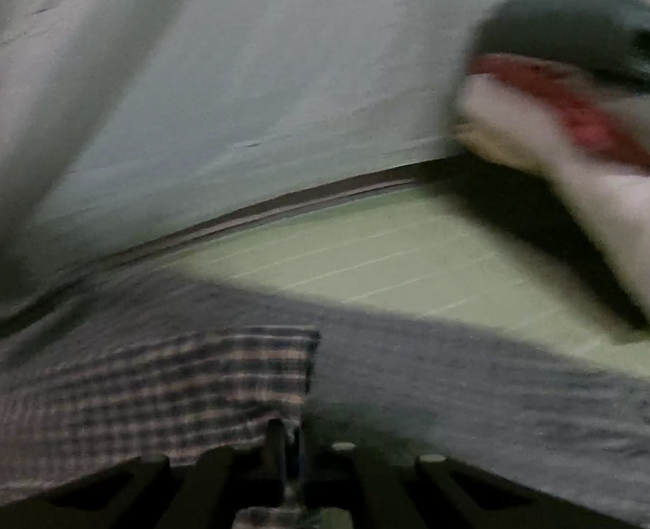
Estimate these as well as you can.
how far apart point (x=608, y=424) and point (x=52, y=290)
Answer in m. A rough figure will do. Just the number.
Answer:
0.45
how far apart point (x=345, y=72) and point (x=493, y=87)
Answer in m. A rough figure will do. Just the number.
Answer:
0.14
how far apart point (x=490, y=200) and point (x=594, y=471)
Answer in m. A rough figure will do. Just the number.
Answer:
0.31
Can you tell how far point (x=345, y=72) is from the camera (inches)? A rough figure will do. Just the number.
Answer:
15
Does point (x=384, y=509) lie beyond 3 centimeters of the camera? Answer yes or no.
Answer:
yes
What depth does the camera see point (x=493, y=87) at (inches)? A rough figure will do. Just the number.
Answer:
14
